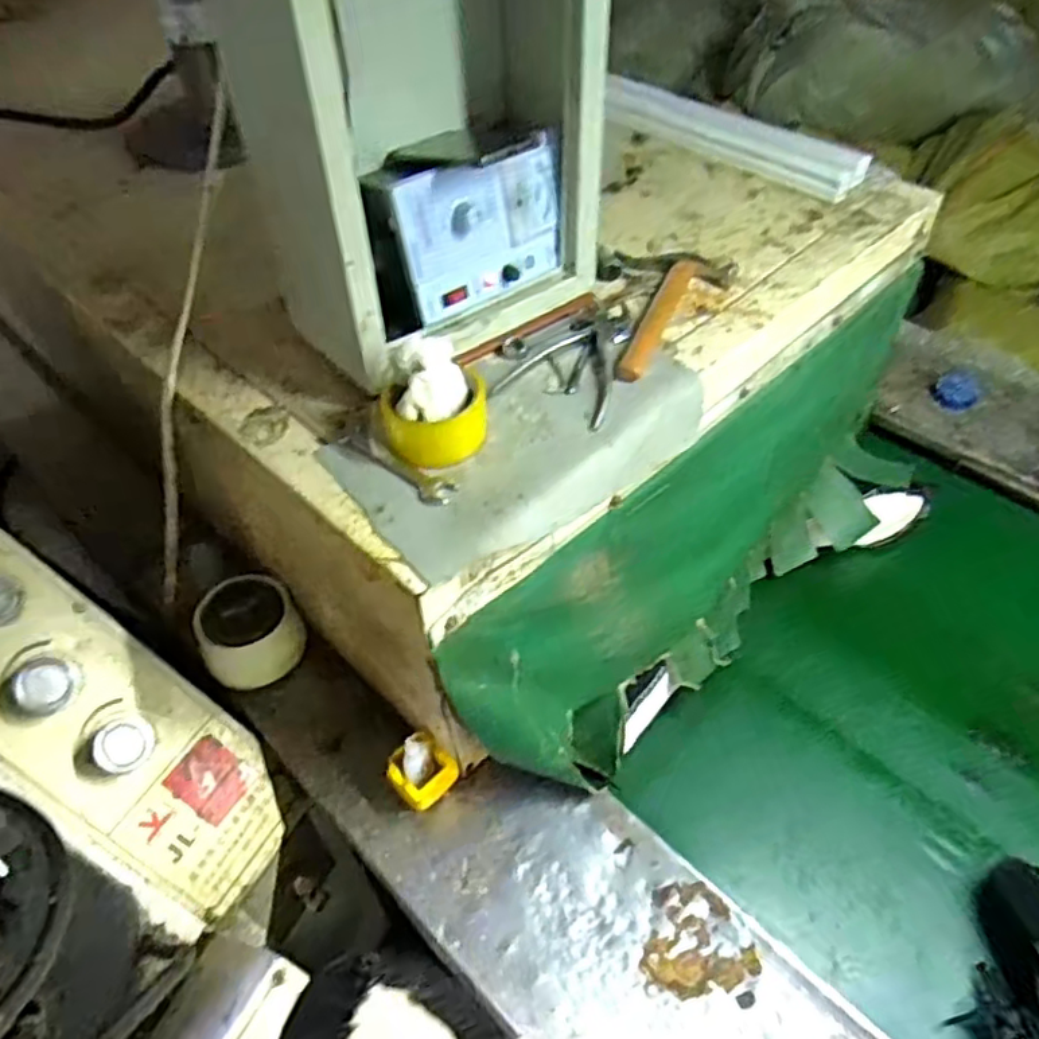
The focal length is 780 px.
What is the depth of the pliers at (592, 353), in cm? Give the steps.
Opposite edges: (626, 314), (589, 429)
True size across the view ≈ 12.3 cm
Size in pixels = sqrt((626 - 589)^2 + (429 - 314)^2) = 121 px
Distance from the camera = focal length * true size / size in pixels = 780 * 12.3 / 121 = 79.3 cm
